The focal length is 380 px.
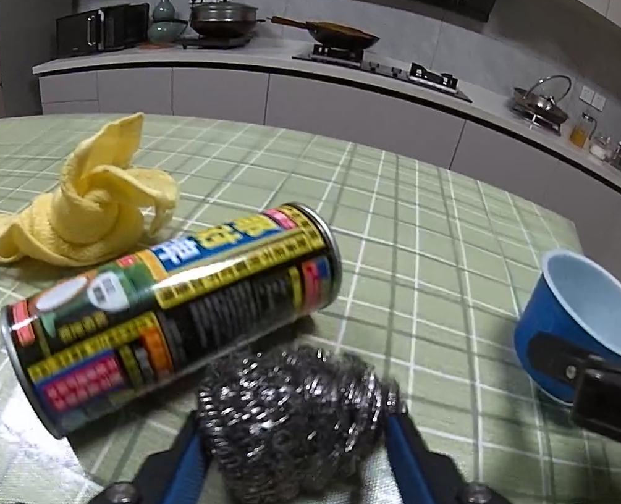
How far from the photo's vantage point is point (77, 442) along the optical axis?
10.9 cm

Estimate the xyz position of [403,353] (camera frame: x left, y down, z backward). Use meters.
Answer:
(-0.045, 0.048, -0.174)

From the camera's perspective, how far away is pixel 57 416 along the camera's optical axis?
0.314ft

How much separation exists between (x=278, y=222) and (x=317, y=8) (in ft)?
6.363

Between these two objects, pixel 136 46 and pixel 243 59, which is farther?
pixel 136 46

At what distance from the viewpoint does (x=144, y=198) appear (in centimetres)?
17.1

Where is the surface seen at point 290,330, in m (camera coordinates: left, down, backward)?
(0.010, 0.037, -0.176)

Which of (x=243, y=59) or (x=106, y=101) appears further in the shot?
(x=106, y=101)

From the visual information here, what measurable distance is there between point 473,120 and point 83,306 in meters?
1.510

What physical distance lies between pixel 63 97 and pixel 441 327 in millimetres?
2101

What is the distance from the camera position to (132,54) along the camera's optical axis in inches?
56.58

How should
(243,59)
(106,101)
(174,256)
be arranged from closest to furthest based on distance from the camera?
(174,256)
(243,59)
(106,101)

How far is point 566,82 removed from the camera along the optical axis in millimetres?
1488

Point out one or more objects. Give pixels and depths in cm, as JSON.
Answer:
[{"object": "cloth", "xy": [91, 206], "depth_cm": 16.9}, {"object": "can", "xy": [172, 314], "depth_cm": 12.1}, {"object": "scourer", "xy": [292, 428], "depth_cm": 9.8}]

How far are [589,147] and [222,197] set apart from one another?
1957mm

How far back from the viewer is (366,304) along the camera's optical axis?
7.83 inches

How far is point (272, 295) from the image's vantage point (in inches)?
5.72

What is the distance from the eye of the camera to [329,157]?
0.359 m
